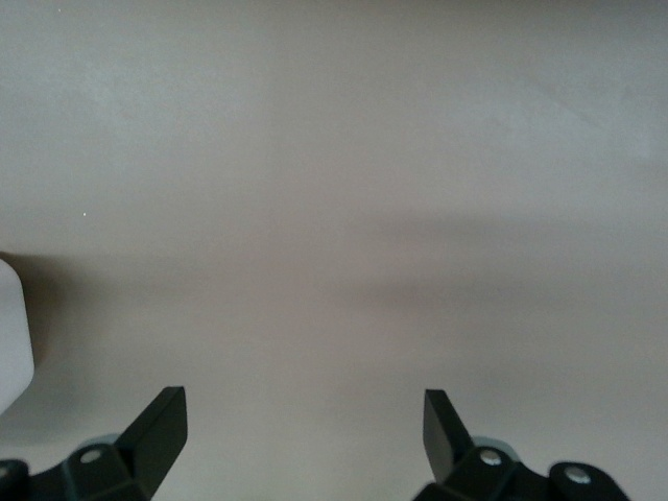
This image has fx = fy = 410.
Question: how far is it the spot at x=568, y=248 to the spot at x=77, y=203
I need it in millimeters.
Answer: 626

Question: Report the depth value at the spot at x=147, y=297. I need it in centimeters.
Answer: 51.6

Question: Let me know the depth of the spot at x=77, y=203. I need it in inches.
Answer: 18.9

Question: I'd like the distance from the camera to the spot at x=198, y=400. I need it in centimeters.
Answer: 55.6

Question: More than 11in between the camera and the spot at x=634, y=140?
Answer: yes

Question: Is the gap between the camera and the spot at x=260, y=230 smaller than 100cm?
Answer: yes

